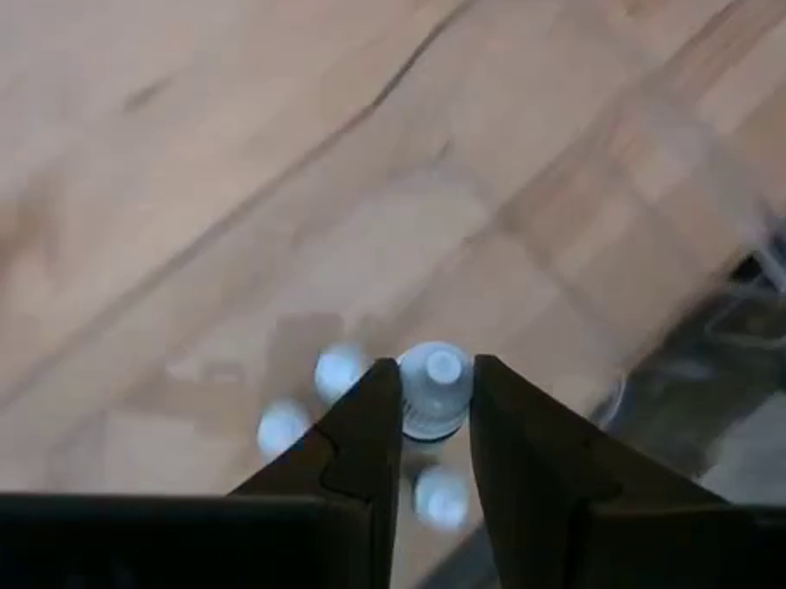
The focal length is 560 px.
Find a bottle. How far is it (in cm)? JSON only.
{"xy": [434, 365], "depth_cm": 10.5}
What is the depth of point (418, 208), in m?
0.249
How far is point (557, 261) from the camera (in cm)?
25.5
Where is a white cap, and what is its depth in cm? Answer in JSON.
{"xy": [284, 424], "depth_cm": 19.7}
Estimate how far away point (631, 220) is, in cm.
26.2
